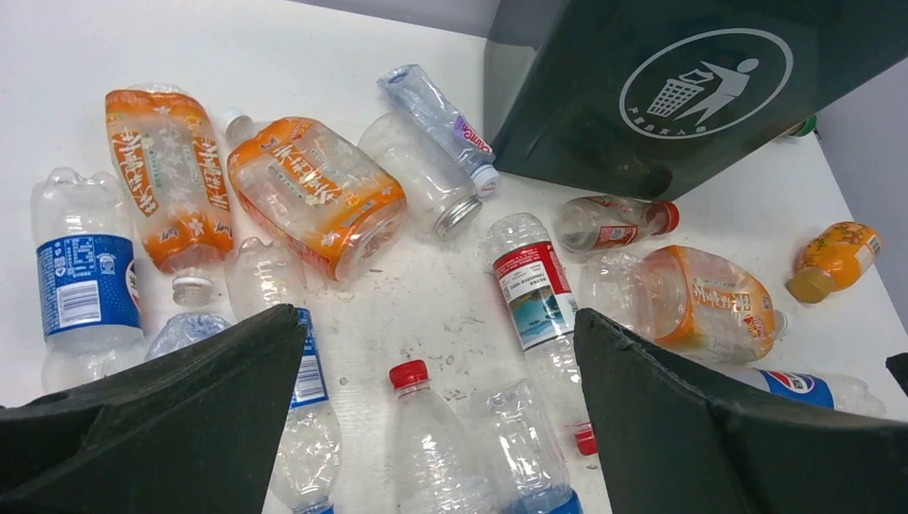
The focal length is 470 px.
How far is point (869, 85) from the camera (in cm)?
72.8
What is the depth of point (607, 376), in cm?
11.5
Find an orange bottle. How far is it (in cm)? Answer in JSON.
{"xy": [840, 254], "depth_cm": 56.3}
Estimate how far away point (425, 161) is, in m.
0.447
